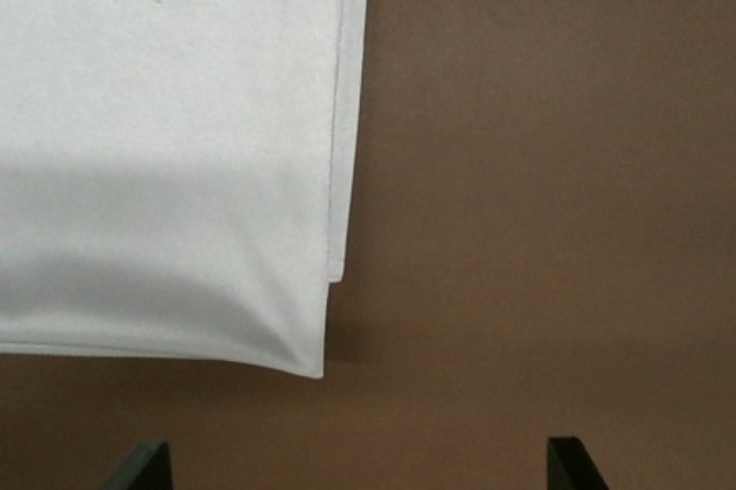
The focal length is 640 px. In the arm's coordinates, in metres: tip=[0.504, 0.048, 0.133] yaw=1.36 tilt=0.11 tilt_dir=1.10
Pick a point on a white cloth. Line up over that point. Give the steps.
White cloth: pixel (119, 4)
Going straight down, the gripper lands at: (344, 299)
Gap right in the image ~ -0.091 m
Gap up in the image ~ 0.132 m
Image right, in the arm's axes = (cos(yaw), sin(yaw)) = (cos(1.36), sin(1.36)) = (0.209, 0.978)
Image up, in the arm's axes = (-sin(yaw), cos(yaw)) = (-0.978, 0.209)
Move = gap right * image right + gap up * image up = -0.091 * (0.209, 0.978) + 0.132 * (-0.978, 0.209) = (-0.148, -0.061) m
Goal = tip + move = (0.504, 0.048) + (-0.148, -0.061) = (0.356, -0.013) m
Distance to move = sqrt((-0.148)**2 + (-0.061)**2) = 0.160 m
Lined up before moving (within 0.02 m)? 0.160 >= 0.02, so no
